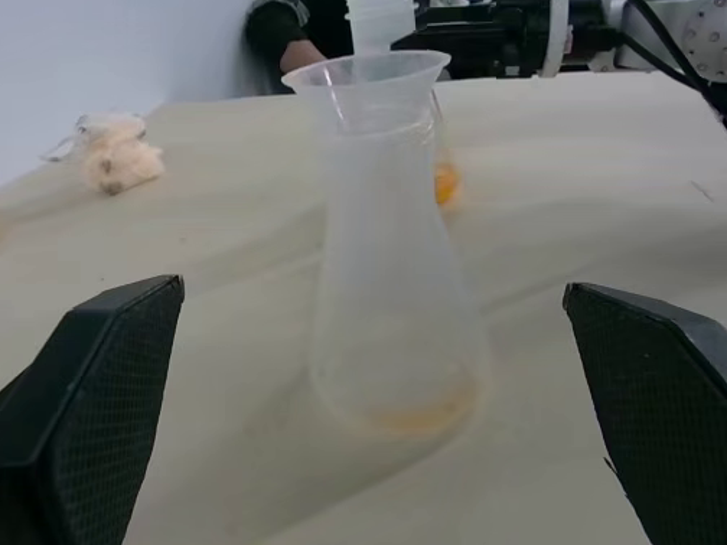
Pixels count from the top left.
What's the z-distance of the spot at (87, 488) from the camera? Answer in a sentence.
The spot at (87, 488) sits 6.2 cm from the camera.

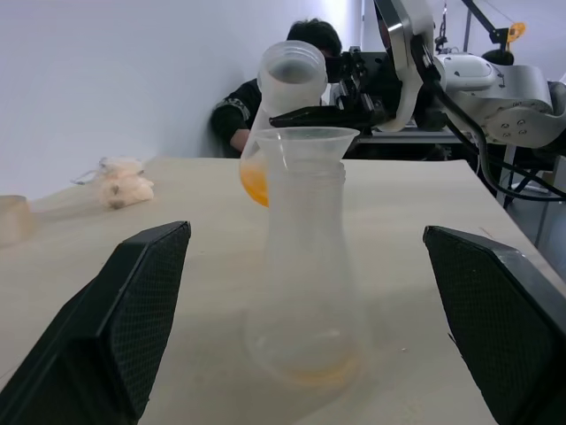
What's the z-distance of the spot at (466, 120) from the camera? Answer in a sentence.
The spot at (466, 120) sits 26.5 cm from the camera.

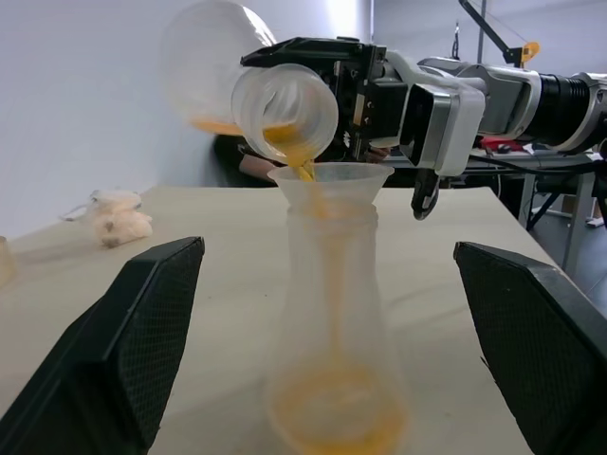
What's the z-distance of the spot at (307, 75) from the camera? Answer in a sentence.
The spot at (307, 75) sits 18.2 cm from the camera.

